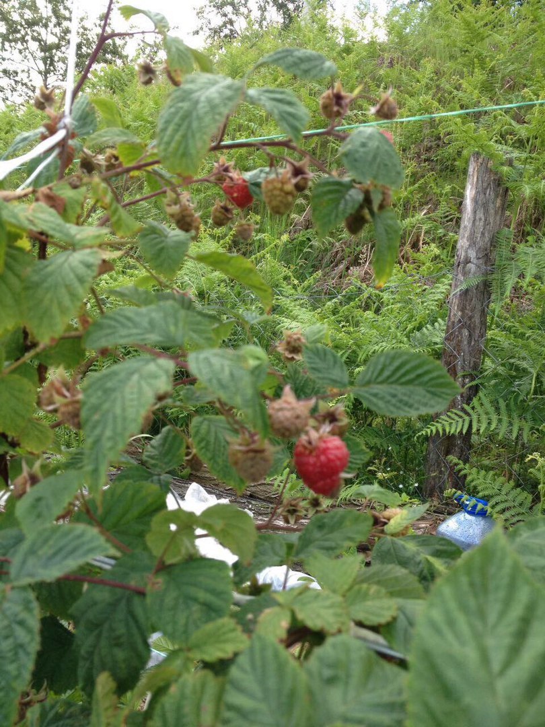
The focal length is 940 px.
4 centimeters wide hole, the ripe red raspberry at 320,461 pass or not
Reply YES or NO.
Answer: YES
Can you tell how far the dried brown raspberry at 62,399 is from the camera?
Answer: 32 centimeters
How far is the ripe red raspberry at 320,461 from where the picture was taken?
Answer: 32 centimeters
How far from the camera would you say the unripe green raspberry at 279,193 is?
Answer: 35 centimeters
